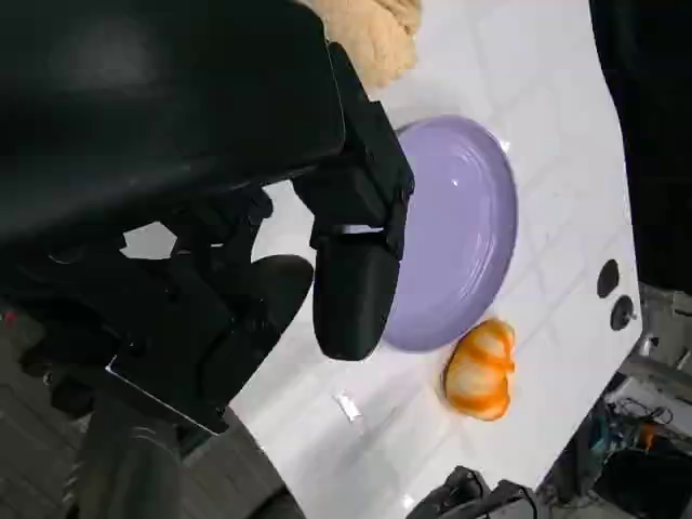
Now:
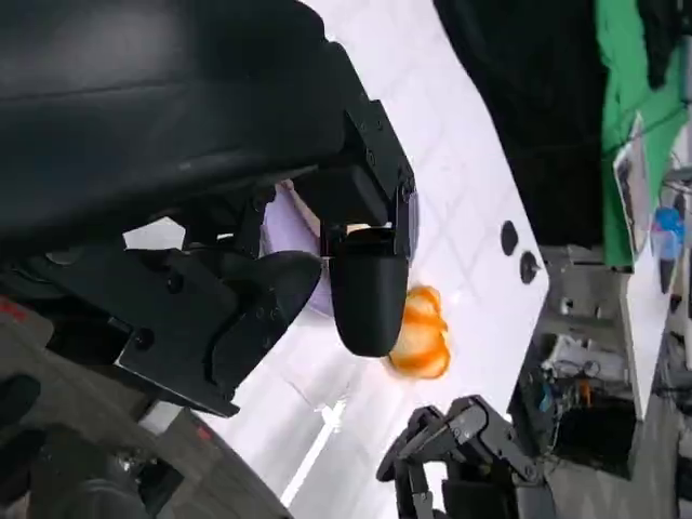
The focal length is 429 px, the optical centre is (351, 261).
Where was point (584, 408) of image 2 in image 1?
[641, 452]
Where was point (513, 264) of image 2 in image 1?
[605, 307]
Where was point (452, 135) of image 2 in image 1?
[572, 159]
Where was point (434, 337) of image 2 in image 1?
[498, 379]
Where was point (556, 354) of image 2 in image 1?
[623, 389]
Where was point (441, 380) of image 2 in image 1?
[494, 422]
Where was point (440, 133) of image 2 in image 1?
[559, 155]
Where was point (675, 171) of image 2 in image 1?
out of view
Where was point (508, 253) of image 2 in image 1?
[603, 295]
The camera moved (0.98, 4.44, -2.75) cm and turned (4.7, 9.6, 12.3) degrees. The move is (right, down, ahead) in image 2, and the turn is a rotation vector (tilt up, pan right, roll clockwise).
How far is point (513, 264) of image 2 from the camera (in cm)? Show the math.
Same point in image 1: (605, 307)
Lens distortion: small
Without the rotation = (605, 307) rotated by (-4.7, -9.6, -12.3) degrees = (525, 294)
Parallax in y = 294 - 264 = 30 px
Pixels from centre = 294 - 261 = 33 px
Depth = (focal length * move down - pixels from centre * move ahead) / parallax = (429 * 4.44 - 33 * (-2.75)) / 30 = (1904.76 - (-90.75)) / 30 = 1995.51 / 30 = 66.5 cm
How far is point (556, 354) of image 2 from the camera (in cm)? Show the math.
Same point in image 1: (623, 389)
Lens distortion: small
Without the rotation = (623, 389) rotated by (-4.7, -9.6, -12.3) degrees = (558, 365)
Parallax in y = 365 - 354 = 11 px
Pixels from centre = 365 - 261 = 104 px
Depth = (focal length * move down - pixels from centre * move ahead) / parallax = (429 * 4.44 - 104 * (-2.75)) / 11 = (1904.76 - (-286)) / 11 = 2190.76 / 11 = 199.2 cm
